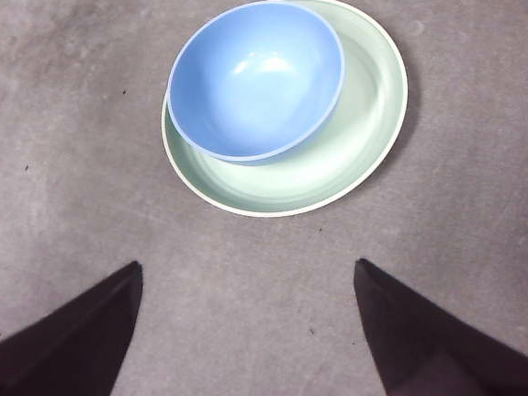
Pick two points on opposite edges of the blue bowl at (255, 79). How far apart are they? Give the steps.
Real size: about 13.5 cm
Edges: (184, 137), (328, 24)
Size in the image = sqrt((328 - 184)^2 + (137 - 24)^2) = 183 px
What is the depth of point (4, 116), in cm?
44.6
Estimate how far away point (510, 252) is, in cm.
27.1
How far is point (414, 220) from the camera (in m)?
0.294
